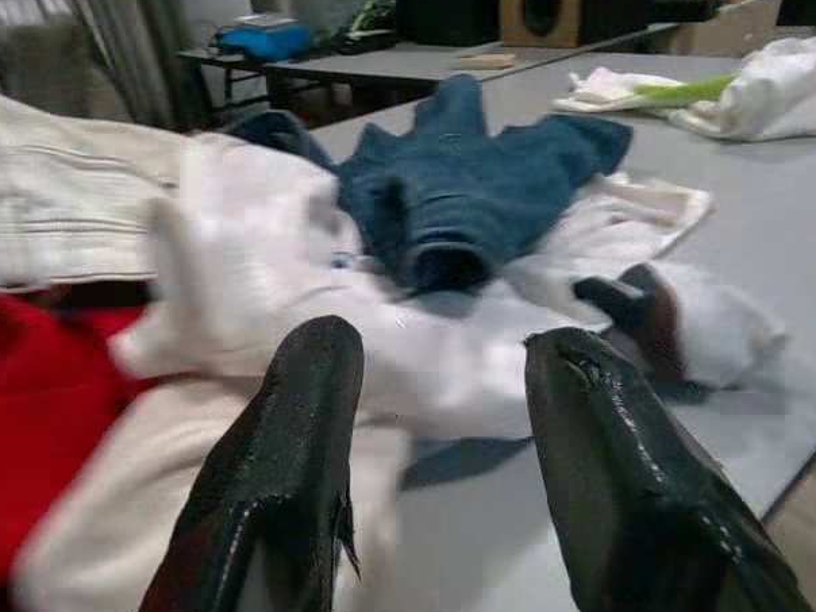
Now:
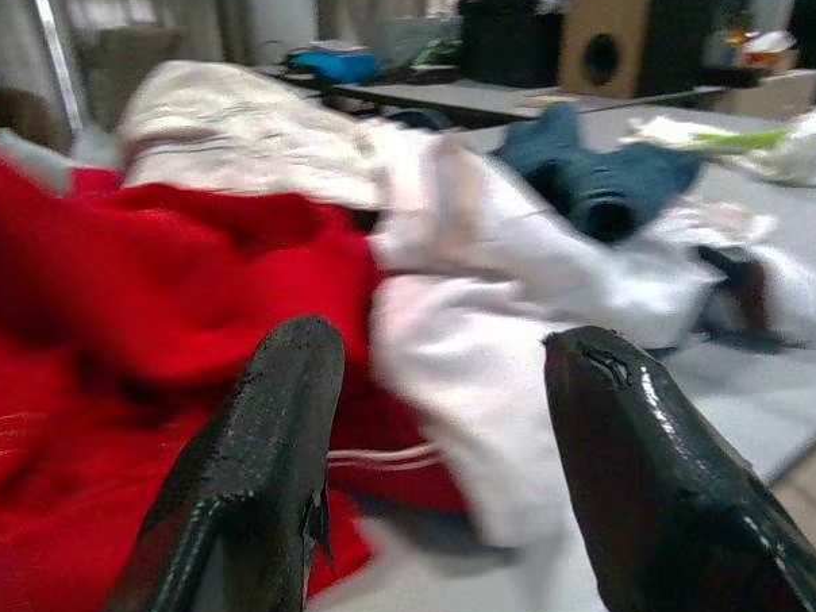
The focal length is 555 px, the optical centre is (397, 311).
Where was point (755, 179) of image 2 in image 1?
[701, 136]
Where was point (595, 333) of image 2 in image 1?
on the gripper
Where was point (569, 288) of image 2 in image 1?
[379, 388]
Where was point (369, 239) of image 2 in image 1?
[114, 342]
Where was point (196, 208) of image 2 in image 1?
out of view
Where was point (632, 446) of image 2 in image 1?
on the gripper
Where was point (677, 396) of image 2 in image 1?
on the gripper
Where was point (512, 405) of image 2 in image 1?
out of view
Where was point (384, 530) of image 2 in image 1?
out of view
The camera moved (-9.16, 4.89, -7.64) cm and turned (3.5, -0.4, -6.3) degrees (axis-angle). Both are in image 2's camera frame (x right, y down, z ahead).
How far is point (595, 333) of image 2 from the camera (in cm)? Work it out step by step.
Match in image 1: it moves with the camera, so can't triangulate
Depth by eye ≈ 9.0 cm
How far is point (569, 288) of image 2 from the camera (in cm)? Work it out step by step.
Match in image 1: (379, 388)
Lens distortion: small
Without the rotation = (379, 388) rotated by (-3.5, 0.4, 6.3) degrees = (372, 421)
Parallax in x = 372 − 569 = -197 px
Pixels from centre = 372 − 397 = -25 px
Depth = (focal length × move right − pixels from centre × move ahead) / parallax = (555 × (-9.16) − (-25) × (-7.64)) / (-197) = (-5083.8 − 191) / (-197) = -5274.8 / (-197) = 26.8 cm
